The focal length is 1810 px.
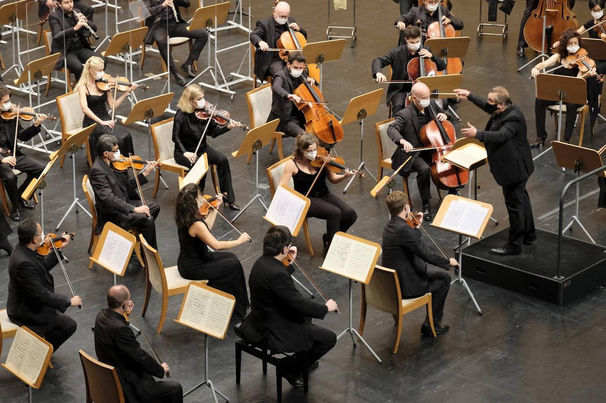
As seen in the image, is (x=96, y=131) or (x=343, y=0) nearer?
(x=96, y=131)

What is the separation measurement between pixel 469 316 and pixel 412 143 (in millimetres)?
3472

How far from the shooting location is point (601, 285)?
14984 mm

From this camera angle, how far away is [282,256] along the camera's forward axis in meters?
12.0

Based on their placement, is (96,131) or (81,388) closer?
(81,388)

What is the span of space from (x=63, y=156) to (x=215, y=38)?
12.2 feet

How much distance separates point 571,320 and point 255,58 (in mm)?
8386

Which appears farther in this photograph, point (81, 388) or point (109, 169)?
point (109, 169)

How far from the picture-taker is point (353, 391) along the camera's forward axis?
12.4 m

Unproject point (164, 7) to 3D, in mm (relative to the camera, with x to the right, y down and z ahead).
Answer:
(-1650, -2318, 21656)

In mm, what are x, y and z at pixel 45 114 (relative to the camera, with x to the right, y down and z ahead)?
(-2996, -1017, 21047)

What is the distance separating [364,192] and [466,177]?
64.0 inches

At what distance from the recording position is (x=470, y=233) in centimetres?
1386

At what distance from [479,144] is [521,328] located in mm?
3617

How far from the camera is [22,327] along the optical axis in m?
11.8

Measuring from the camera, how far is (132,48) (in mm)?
21687

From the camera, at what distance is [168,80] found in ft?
71.5

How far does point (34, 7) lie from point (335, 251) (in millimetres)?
9235

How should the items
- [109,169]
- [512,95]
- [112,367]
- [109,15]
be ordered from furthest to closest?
[109,15], [512,95], [109,169], [112,367]

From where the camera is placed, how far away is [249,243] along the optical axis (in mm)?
16406

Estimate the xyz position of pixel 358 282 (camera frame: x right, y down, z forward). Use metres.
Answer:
(0.46, 0.68, 15.19)

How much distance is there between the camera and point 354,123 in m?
21.5

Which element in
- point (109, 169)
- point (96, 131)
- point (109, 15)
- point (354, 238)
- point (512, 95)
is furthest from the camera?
point (109, 15)
